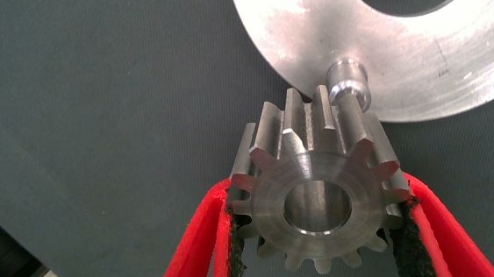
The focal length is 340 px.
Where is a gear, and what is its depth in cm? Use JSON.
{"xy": [318, 179], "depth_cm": 7.4}
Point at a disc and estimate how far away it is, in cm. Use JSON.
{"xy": [437, 63], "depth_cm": 13.2}
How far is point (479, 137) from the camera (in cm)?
14.6
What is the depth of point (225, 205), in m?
0.079
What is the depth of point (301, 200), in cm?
8.1
